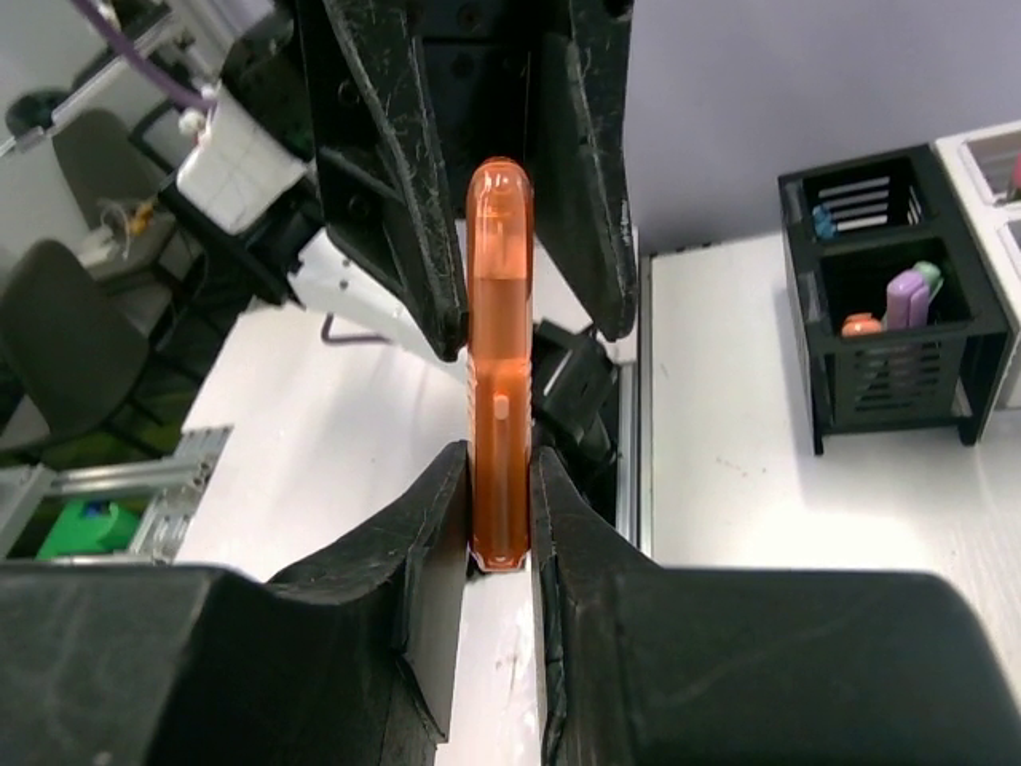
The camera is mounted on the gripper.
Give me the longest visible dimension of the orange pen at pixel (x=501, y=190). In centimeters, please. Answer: Best guess, 8.2 centimeters.
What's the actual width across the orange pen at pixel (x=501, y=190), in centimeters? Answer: It measures about 1.2 centimeters.
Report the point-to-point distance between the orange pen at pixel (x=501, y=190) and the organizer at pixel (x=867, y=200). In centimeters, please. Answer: It's about 48.2 centimeters.
